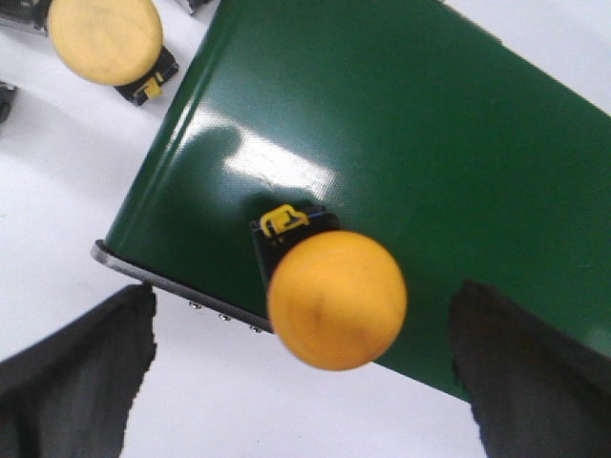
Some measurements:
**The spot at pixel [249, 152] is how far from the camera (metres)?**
0.189 metres

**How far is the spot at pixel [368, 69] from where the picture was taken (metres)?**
0.194 metres

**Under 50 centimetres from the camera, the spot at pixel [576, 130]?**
Yep

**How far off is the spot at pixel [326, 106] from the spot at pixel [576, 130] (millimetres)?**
117 millimetres

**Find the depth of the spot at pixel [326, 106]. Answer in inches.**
7.6 inches

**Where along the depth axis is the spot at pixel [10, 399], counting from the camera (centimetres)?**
6.3 centimetres

